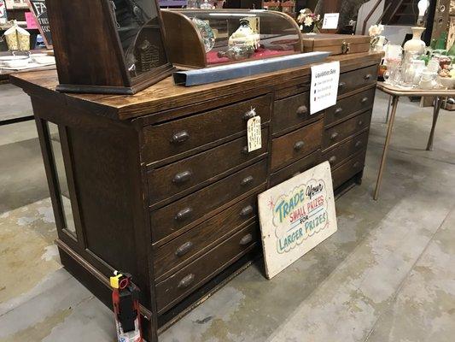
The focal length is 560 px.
> What is the maximum extent of the white price tag located at [323, 86]? Answer in a sentence.
At full length, the white price tag located at [323, 86] measures close to 0.29 meters.
> What is the length of the hanging paper tag located at [253, 132] at its widest or tallest, whichever is longer? Answer in a sentence.
From one end to the other, the hanging paper tag located at [253, 132] is roughly 0.19 meters.
> From the camera's point of view, is the hanging paper tag located at [253, 132] or the white ceramic vase located at [416, 42] farther away? Answer in a sentence.
Ranking the white ceramic vase located at [416, 42] and the hanging paper tag located at [253, 132] by depth, the farther comes out as the white ceramic vase.
